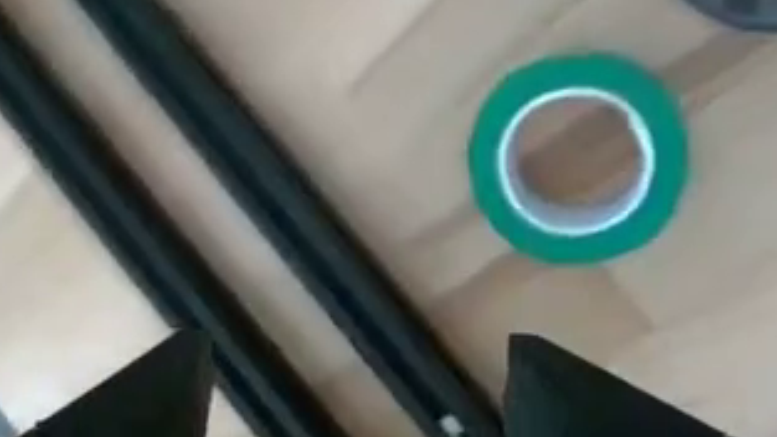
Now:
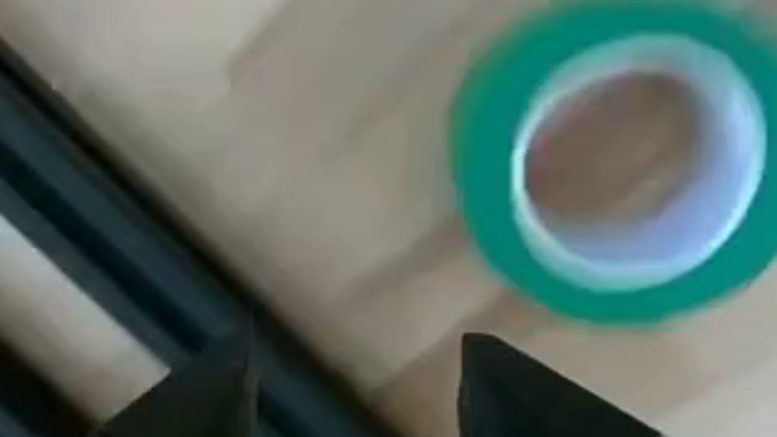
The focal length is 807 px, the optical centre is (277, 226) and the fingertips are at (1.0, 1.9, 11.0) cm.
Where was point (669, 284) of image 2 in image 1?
[595, 236]
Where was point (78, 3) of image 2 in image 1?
[262, 42]
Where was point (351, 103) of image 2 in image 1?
[418, 112]
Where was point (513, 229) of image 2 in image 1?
[501, 194]
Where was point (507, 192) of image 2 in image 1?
[495, 170]
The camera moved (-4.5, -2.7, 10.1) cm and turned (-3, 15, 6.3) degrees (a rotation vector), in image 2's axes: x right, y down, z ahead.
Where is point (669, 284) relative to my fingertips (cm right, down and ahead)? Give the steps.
In image 1: (595, 236)
Lens distortion: small
Corrected for the turn = (595, 236) rotated by (3, -15, -6.3) degrees = (367, 173)
Disparity in x = 367 - 669 = -302 px
Pixels from centre = 367 - 277 = 90 px
Depth = (focal length * move right - pixels from centre * move ahead) / disparity = (807 * (-4.5) - 90 * 10.1) / (-302) = (-3631.5 - 909) / (-302) = -4540.5 / (-302) = 15.0 cm
Right of the camera = (x - centre x) * depth / focal length = (669 - 277) * 15.0 / 807 = 7.3 cm
Down from the camera = (y - centre y) * depth / focal length = (284 - 226) * 15.0 / 807 = 1.1 cm
From the fingertips = (right, down, depth) - fingertips = (7.3, 1.1, 15.0) - (1.0, 1.9, 11.0) = (6.3, -0.8, 4.0) cm
Would the fingertips close on that exact spot? no
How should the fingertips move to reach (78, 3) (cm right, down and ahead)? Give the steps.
In image 1: (262, 42)
Lens distortion: small
Corrected for the turn = (262, 42) rotated by (3, -15, -6.3) degrees = (19, 3)
Disparity in x = 19 - 78 = -59 px
Pixels from centre = 19 - 277 = -258 px
Depth = (focal length * move right - pixels from centre * move ahead) / disparity = (807 * (-4.5) - (-258) * 10.1) / (-59) = (-3631.5 - (-2605.8)) / (-59) = -1025.7 / (-59) = 17.4 cm
Right of the camera = (x - centre x) * depth / focal length = (78 - 277) * 17.4 / 807 = -4.3 cm
Down from the camera = (y - centre y) * depth / focal length = (3 - 226) * 17.4 / 807 = -4.8 cm
From the fingertips = (right, down, depth) - fingertips = (-4.3, -4.8, 17.4) - (1.0, 1.9, 11.0) = (-5.3, -6.7, 6.4) cm
Would the fingertips close on that exact spot? no
